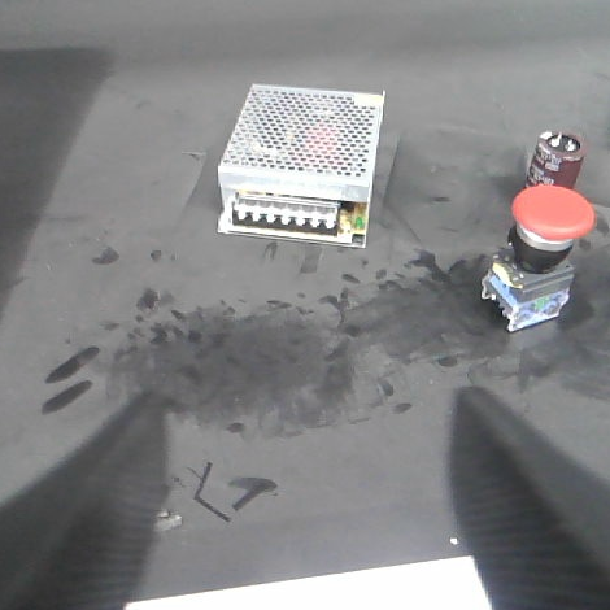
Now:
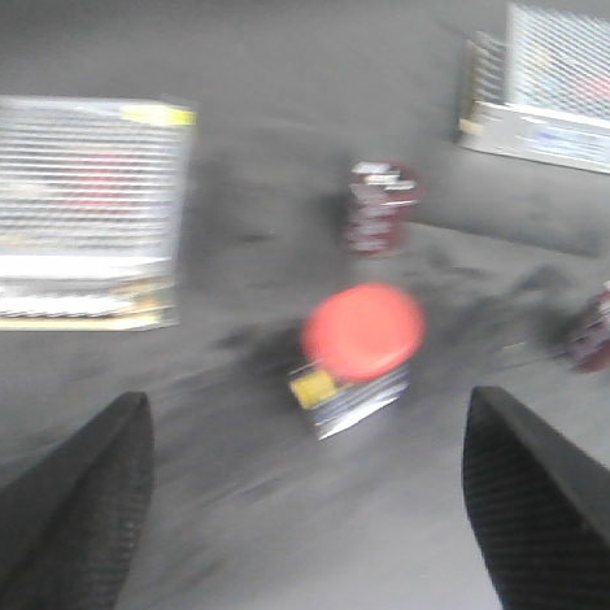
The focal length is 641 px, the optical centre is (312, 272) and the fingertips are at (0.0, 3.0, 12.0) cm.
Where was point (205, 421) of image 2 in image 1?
[403, 309]
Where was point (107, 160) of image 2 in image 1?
[327, 123]
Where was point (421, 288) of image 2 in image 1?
[586, 244]
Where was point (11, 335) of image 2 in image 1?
[263, 240]
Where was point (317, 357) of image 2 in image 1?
[519, 224]
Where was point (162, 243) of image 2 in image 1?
[366, 174]
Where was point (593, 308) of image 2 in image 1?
out of view
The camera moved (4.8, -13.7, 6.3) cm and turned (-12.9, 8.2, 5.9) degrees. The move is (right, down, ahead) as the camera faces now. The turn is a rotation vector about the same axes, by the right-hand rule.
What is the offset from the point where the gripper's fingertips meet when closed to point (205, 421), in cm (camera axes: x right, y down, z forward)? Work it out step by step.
Same point in image 1: (403, 309)
Lens distortion: small
Without the rotation = (403, 309) rotated by (12.9, -8.2, -5.9) degrees = (307, 159)
Shift in y = 159 - 421 = -262 px
Pixels from centre = 159 - 272 = -113 px
Depth = (focal length * move down - pixels from centre * move ahead) / shift = (641 * (-13.7) - (-113) * 6.3) / (-262) = (-8781.7 - (-711.9)) / (-262) = -8069.8 / (-262) = 30.8 cm
Right of the camera = (x - centre x) * depth / focal length = (205 - 312) * 30.8 / 641 = -5.1 cm
Down from the camera = (y - centre y) * depth / focal length = (421 - 272) * 30.8 / 641 = 7.2 cm
Offset = (right, down, depth) - fingertips = (-5.1, 7.2, 30.8) - (0.0, 3.0, 12.0) = (-5.1, 4.2, 18.8) cm
If I closed now, would that point be between the fingertips? no
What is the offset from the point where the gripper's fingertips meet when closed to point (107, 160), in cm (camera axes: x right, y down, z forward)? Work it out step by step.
Same point in image 1: (327, 123)
Lens distortion: small
Without the rotation = (327, 123) rotated by (12.9, -8.2, -5.9) degrees = (207, -38)
Shift in y = -38 - 160 = -198 px
Pixels from centre = -38 - 272 = -310 px
Depth = (focal length * move down - pixels from centre * move ahead) / shift = (641 * (-13.7) - (-310) * 6.3) / (-198) = (-8781.7 - (-1953)) / (-198) = -6828.7 / (-198) = 34.5 cm
Right of the camera = (x - centre x) * depth / focal length = (107 - 312) * 34.5 / 641 = -11.0 cm
Down from the camera = (y - centre y) * depth / focal length = (160 - 272) * 34.5 / 641 = -6.0 cm
Offset = (right, down, depth) - fingertips = (-11.0, -6.0, 34.5) - (0.0, 3.0, 12.0) = (-11.0, -9.0, 22.5) cm
If I closed now, would that point be between the fingertips? no
